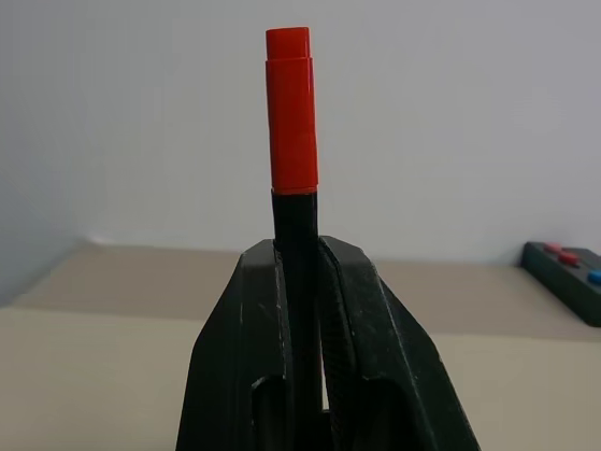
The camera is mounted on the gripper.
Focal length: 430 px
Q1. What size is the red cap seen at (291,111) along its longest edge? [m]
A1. 0.036

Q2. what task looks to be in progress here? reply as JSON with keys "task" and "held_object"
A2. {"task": "holding a marker-like stick upright in the gripper", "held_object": "black stick with a red end"}

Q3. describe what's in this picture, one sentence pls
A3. A black gripper holds a slim black and red stick upright in front of a pale surface and a plain grey wall, with a dark object with red and blue button-like spots at the right.

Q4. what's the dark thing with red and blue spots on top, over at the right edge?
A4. dark box or panel with colored buttons

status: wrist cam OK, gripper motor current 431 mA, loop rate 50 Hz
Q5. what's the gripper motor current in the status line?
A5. 431 mA

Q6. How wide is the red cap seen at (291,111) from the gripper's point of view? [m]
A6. 0.011

